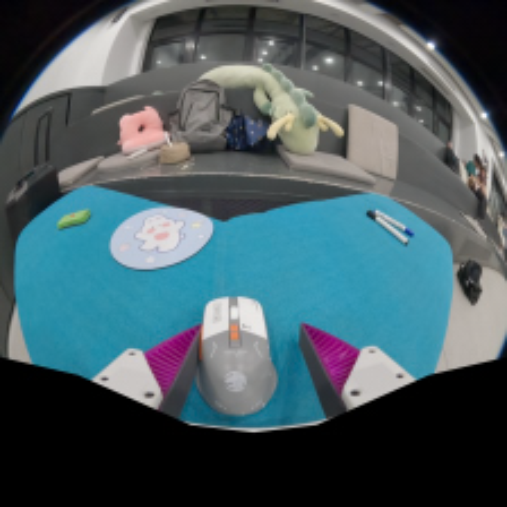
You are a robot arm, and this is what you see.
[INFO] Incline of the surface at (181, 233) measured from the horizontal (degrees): 1 deg
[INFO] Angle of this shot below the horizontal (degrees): 39 deg
